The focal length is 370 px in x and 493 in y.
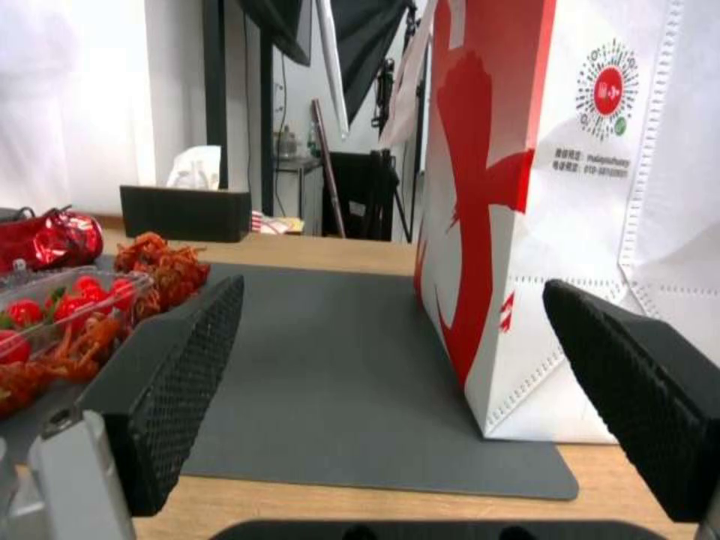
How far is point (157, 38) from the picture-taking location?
0.80 meters

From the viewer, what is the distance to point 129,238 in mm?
733

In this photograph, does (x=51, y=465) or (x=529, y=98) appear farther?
(x=529, y=98)

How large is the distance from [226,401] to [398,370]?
15.8cm

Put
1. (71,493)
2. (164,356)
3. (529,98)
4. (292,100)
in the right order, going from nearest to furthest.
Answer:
(71,493) → (164,356) → (529,98) → (292,100)

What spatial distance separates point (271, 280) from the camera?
22.22 inches

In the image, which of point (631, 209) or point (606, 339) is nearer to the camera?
point (606, 339)

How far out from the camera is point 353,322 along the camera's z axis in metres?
0.45

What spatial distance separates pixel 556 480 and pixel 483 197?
158 millimetres

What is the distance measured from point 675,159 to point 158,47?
0.92 meters

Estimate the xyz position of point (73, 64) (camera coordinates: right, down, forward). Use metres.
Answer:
(-0.612, -0.335, 0.769)

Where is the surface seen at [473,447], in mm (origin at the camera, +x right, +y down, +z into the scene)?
(83, 96, 269)

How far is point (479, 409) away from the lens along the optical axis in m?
0.28

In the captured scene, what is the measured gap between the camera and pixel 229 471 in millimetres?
241

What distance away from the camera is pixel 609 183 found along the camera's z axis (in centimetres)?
24.2

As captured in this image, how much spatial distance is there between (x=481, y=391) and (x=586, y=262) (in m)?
0.10

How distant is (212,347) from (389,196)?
2429 mm

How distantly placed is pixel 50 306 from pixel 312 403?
0.29 m

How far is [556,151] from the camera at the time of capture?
236mm

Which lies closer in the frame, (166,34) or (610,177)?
(610,177)

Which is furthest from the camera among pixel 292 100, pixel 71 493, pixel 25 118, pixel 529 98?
pixel 292 100

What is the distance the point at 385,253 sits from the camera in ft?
2.47

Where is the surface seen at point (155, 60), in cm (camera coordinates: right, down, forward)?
(-45.2, -35.2, 79.4)
